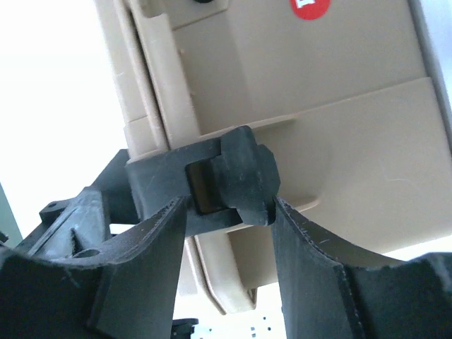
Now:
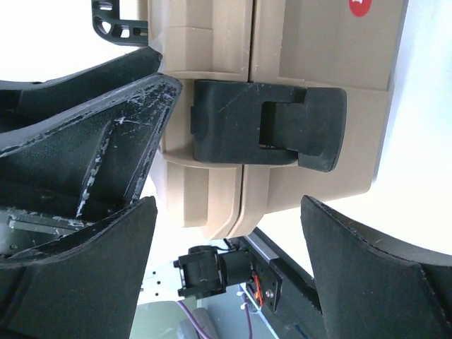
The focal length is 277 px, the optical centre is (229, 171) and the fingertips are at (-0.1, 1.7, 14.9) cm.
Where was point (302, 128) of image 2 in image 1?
[230, 181]
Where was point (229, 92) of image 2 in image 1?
[150, 168]
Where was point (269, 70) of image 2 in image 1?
[185, 133]
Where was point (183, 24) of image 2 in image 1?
[128, 121]
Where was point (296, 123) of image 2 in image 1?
[224, 177]
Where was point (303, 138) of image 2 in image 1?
[234, 191]
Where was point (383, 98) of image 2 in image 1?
[420, 88]
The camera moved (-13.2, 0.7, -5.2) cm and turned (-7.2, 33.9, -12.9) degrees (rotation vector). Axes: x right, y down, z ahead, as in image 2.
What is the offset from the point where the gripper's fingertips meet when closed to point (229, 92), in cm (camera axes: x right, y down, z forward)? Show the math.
Match in image 1: (150, 168)
Lens distortion: small
With the camera's turn undone = (150, 168) rotated by (7.2, -33.9, 12.9) degrees = (-91, 70)
Parallax in x = -91 - 229 = -320 px
Pixels from centre = -91 - 229 = -320 px
Depth = (focal length × move right - pixels from centre × move ahead) / parallax = (277 × (-13.2) - (-320) × (-5.2)) / (-320) = (-3656.4 - 1664) / (-320) = -5320.4 / (-320) = 16.6 cm
Right of the camera = (x - centre x) × depth / focal length = (229 - 229) × 16.6 / 277 = 0.0 cm
Down from the camera = (y - centre y) × depth / focal length = (92 - 171) × 16.6 / 277 = -4.7 cm
Offset = (right, down, depth) - fingertips = (0.0, -4.7, 16.6) - (-0.1, 1.7, 14.9) = (0.1, -6.4, 1.7) cm
Between the fingers? no
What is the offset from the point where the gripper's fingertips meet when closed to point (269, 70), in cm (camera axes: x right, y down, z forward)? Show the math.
Match in image 1: (185, 133)
Lens distortion: small
With the camera's turn undone = (185, 133) rotated by (7.2, -33.9, 12.9) degrees = (-12, 41)
Parallax in x = -12 - 269 = -281 px
Pixels from centre = -12 - 229 = -241 px
Depth = (focal length × move right - pixels from centre × move ahead) / parallax = (277 × (-13.2) - (-241) × (-5.2)) / (-281) = (-3656.4 - 1253.2) / (-281) = -4909.6 / (-281) = 17.5 cm
Right of the camera = (x - centre x) × depth / focal length = (269 - 229) × 17.5 / 277 = 2.5 cm
Down from the camera = (y - centre y) × depth / focal length = (70 - 171) × 17.5 / 277 = -6.4 cm
Offset = (right, down, depth) - fingertips = (2.5, -6.4, 17.5) - (-0.1, 1.7, 14.9) = (2.6, -8.1, 2.6) cm
Between the fingers? no
